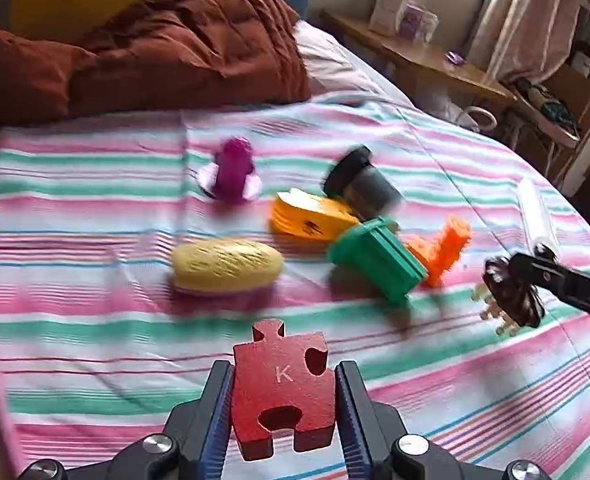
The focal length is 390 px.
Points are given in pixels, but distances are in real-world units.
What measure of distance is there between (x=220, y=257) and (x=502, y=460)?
22.7cm

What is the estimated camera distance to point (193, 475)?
0.07 m

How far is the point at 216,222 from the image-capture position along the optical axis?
29.1cm

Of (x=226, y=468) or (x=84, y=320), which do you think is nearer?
(x=226, y=468)

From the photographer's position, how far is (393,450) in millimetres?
72

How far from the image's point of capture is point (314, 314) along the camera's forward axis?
0.824 ft

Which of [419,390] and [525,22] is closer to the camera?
[419,390]

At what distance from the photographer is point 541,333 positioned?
298 mm

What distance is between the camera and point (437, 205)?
0.41m

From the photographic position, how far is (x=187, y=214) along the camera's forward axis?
28.7cm

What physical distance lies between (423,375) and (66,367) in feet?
0.72

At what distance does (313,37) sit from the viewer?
2.166 feet

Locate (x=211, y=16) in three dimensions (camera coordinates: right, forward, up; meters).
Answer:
(-0.110, 0.455, 0.309)

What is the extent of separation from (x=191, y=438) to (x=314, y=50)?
668 millimetres

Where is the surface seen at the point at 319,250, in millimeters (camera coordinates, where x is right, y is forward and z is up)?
(19, 300, -8)

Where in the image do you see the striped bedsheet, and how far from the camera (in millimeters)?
(92, 364), 177 millimeters

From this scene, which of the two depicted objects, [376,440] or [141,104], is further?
[141,104]

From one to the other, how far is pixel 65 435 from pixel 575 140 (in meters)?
1.94
